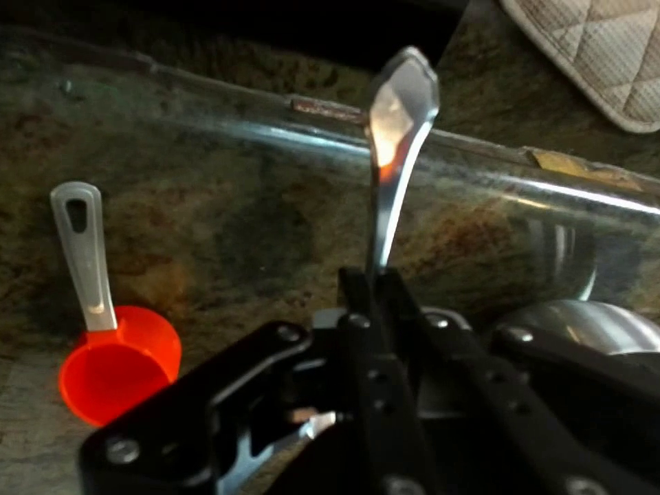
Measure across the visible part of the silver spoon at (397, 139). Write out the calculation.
Physical size ≈ 6.8 cm
Endpoints: (377, 274), (412, 47)
Size in pixels = √((412 - 377)² + (274 - 47)²) = 230 px
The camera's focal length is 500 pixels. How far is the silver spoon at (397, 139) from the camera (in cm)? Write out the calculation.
Distance from the camera = focal length × physical size / size in pixels = 500 × 6.8 / 230 = 14.8 cm
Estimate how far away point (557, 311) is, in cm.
25.2
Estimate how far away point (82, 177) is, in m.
0.205
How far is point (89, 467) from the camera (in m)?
0.079
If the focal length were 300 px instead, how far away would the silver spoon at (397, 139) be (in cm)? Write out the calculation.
Distance from the camera = focal length × physical size / size in pixels = 300 × 6.8 / 230 = 8.9 cm
